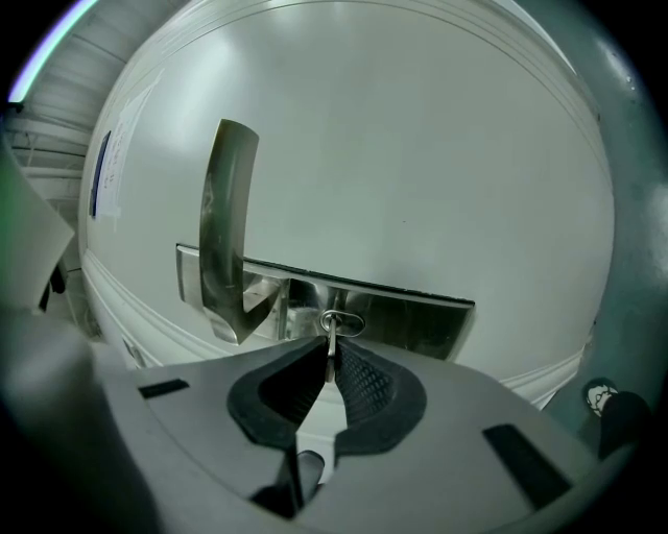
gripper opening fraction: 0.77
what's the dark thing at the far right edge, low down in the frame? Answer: someone's foot in a shoe
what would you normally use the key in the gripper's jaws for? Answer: locking or unlocking a door
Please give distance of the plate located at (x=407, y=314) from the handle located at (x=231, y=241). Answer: 13.6 cm
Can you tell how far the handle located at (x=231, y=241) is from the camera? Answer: 7.3 cm
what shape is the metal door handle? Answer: It's a long, curved bar that hooks back at its lower end.
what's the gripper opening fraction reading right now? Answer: The gripper opening fraction reads 0.77.
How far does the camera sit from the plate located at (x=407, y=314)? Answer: 12.2 cm
